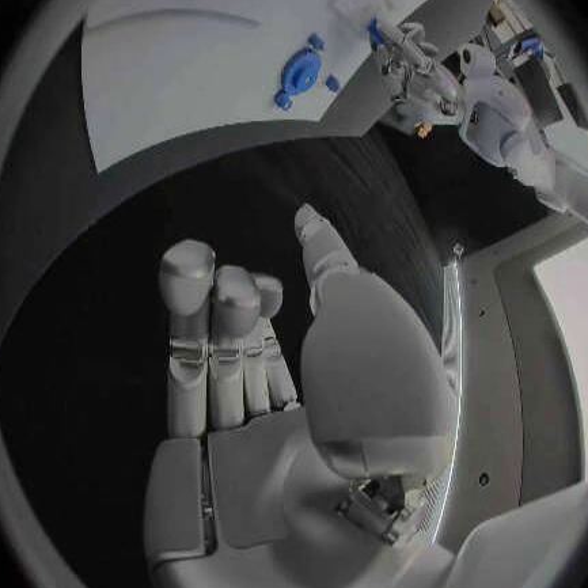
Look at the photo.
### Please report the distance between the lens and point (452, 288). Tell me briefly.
Point (452, 288) appears at a camera distance of 6.9 feet.

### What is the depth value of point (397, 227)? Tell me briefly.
The camera is separated from point (397, 227) by 5.1 feet.

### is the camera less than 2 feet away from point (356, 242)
No.

